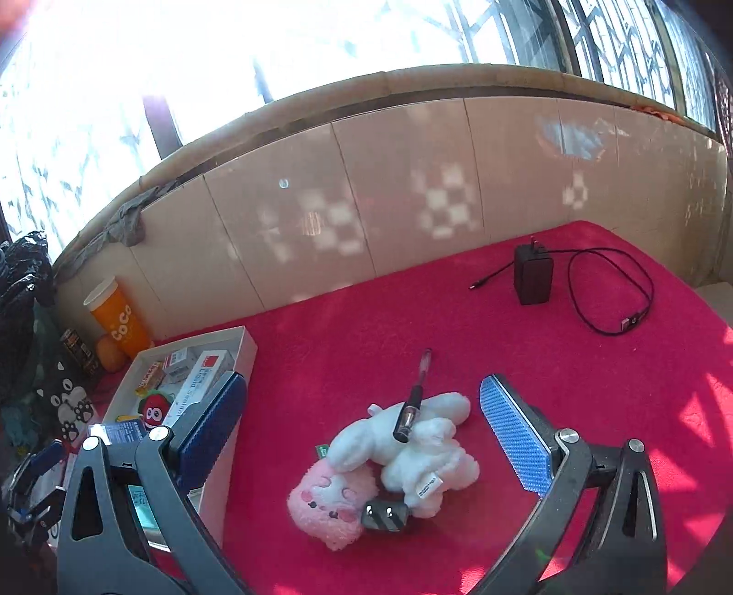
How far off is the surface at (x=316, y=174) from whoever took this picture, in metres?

0.362 metres

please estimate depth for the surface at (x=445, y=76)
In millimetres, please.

328 millimetres

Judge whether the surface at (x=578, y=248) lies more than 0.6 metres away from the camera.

no

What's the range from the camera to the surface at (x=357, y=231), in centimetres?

41.4 centimetres

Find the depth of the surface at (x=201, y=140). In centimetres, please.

32.8 centimetres

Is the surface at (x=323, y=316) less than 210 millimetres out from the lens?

no

